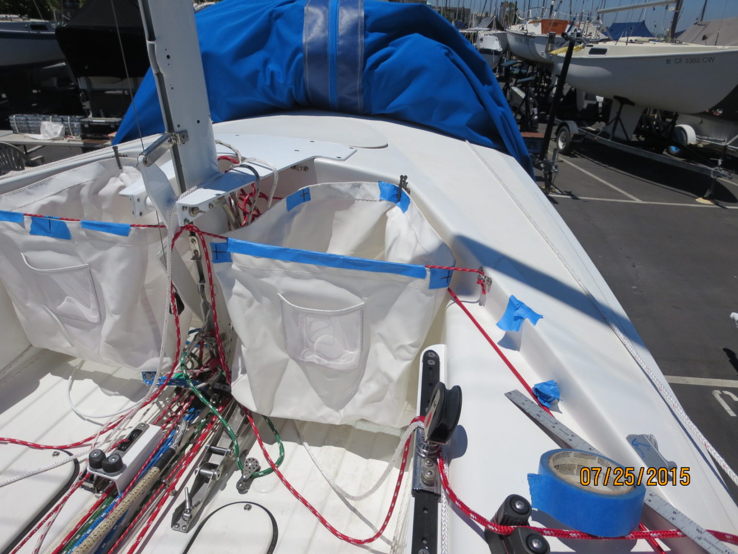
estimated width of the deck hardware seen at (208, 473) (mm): 49
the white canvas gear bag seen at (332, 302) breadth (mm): 444
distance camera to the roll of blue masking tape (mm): 541
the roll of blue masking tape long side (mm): 126
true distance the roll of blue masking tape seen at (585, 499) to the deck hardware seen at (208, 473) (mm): 709
